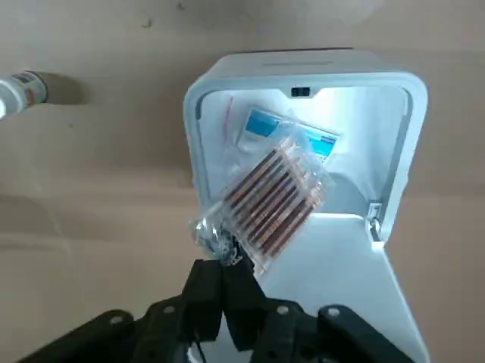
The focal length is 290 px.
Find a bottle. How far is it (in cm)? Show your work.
Position in the image: (23, 90)
Edge pixels: (13, 74), (25, 109)
Size in pixels = √((25 - 13)² + (109 - 74)²) = 37 px
True size ≈ 3.5 cm
Depth = focal length · true size / size in pixels = 290 · 3.5 / 37 = 27.4 cm
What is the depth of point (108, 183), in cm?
36.9
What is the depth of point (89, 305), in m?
0.53
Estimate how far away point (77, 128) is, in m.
0.33
